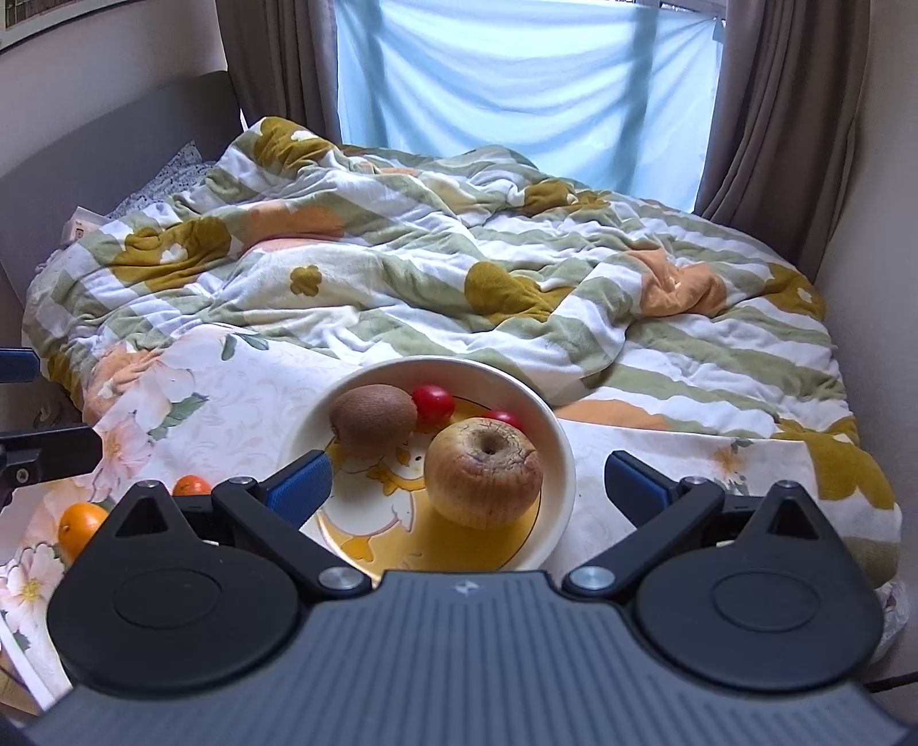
(1) Suppose someone mistakenly exchanged the positions of the brown fuzzy kiwi near (374, 418) and the small orange fruit near (195, 482). Would the brown fuzzy kiwi near (374, 418) end up on the right or left of the small orange fruit near (195, 482) from this camera's view?
Solution: left
(2) If the hand sits mid-frame, which side of it, right or left, has less room to spare because of the small orange fruit near (195, 482)?
Solution: left
